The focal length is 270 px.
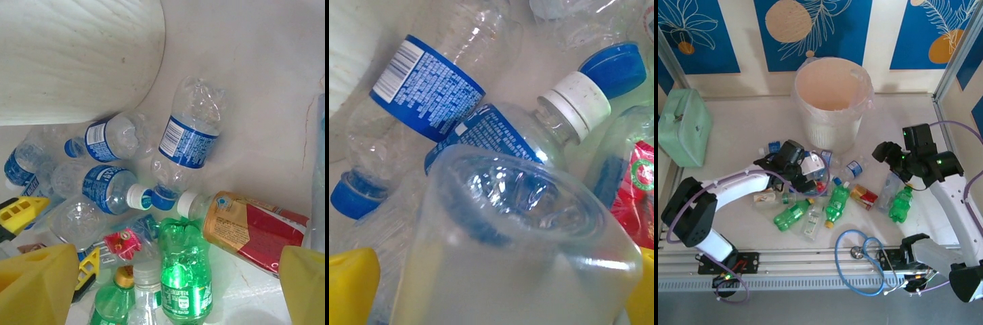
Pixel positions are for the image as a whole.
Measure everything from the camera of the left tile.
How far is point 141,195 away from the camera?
331 mm

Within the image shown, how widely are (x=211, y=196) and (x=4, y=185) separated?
0.504 metres

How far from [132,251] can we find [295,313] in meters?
0.276

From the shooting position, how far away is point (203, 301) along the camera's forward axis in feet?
0.963

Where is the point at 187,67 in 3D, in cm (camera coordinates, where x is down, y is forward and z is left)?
(-11.7, 32.5, -3.1)

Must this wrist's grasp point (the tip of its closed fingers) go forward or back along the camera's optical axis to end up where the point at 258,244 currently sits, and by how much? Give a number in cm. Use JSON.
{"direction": "forward", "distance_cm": 14.3}

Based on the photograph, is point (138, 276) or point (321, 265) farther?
point (138, 276)

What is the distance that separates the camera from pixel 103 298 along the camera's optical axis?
370mm

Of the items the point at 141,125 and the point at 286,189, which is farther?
the point at 141,125

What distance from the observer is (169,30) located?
1.095 feet

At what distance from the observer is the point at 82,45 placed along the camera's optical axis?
23.6 cm

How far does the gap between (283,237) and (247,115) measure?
0.436ft

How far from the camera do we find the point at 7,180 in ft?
1.616

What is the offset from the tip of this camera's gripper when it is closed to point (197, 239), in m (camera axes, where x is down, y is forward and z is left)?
(0.055, 0.209, -0.034)

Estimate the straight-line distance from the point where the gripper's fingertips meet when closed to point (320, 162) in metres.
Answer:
0.179

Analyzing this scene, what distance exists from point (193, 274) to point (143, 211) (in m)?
0.118

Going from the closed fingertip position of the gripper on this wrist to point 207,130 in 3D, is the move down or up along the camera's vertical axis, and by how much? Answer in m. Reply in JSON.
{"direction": "up", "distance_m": 0.066}

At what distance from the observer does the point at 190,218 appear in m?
0.298

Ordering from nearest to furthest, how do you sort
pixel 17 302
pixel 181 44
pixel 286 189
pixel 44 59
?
1. pixel 17 302
2. pixel 44 59
3. pixel 286 189
4. pixel 181 44

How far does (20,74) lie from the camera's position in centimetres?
21.0

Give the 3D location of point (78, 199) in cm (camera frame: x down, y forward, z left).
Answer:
(4.9, 35.6, 11.1)

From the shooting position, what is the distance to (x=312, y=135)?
0.254m

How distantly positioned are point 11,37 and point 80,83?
79mm

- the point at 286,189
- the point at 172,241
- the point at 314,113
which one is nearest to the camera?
the point at 314,113

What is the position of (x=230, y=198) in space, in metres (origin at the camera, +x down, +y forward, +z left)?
(0.037, 0.267, -0.069)

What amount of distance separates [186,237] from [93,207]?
0.427 feet

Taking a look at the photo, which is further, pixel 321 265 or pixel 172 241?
pixel 172 241
